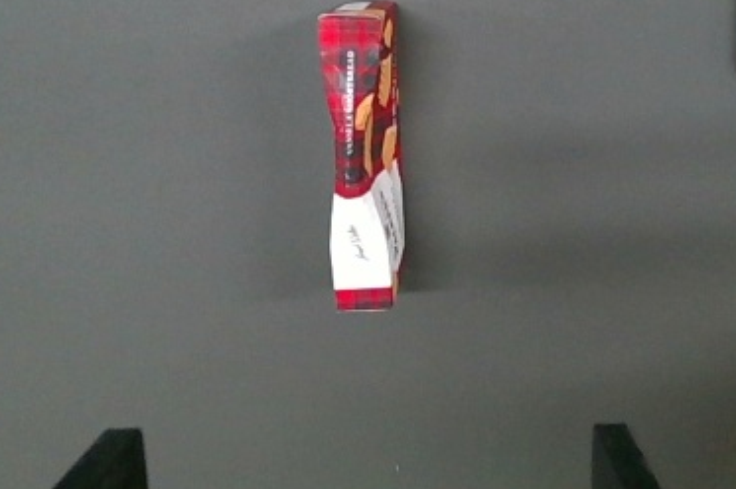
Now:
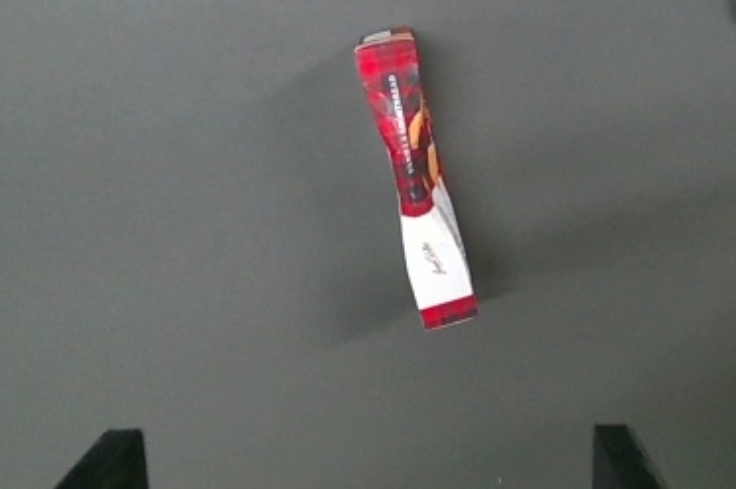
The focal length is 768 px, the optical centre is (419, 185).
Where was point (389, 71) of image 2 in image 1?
[349, 47]
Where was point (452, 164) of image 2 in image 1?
[412, 149]
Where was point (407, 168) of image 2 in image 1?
[347, 148]
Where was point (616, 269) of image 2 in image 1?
[556, 291]
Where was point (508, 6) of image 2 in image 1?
[500, 3]
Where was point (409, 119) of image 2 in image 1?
[359, 99]
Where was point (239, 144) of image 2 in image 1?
[203, 83]
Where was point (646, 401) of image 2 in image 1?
[558, 427]
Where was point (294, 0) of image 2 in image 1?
out of view
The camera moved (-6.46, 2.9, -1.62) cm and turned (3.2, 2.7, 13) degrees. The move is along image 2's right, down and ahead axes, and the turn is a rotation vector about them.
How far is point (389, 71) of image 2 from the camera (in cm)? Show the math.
In image 1: (349, 47)
Lens distortion: small
With the camera's turn undone = (349, 47) rotated by (-3.2, -2.7, -13) degrees = (289, 113)
Shift in x = 289 - 389 = -100 px
Pixels from centre = 289 - 419 = -130 px
Depth = (focal length · move right - pixels from centre · move ahead) / shift = (768 · (-6.46) - (-130) · (-1.62)) / (-100) = (-4961.28 - 210.6) / (-100) = -5171.88 / (-100) = 51.7 cm
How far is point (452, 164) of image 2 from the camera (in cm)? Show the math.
In image 1: (412, 149)
Lens distortion: small
With the camera's turn undone = (412, 149) rotated by (-3.2, -2.7, -13) degrees = (373, 198)
Shift in x = 373 - 452 = -79 px
Pixels from centre = 373 - 419 = -46 px
Depth = (focal length · move right - pixels from centre · move ahead) / shift = (768 · (-6.46) - (-46) · (-1.62)) / (-79) = (-4961.28 - 74.52) / (-79) = -5035.8 / (-79) = 63.7 cm
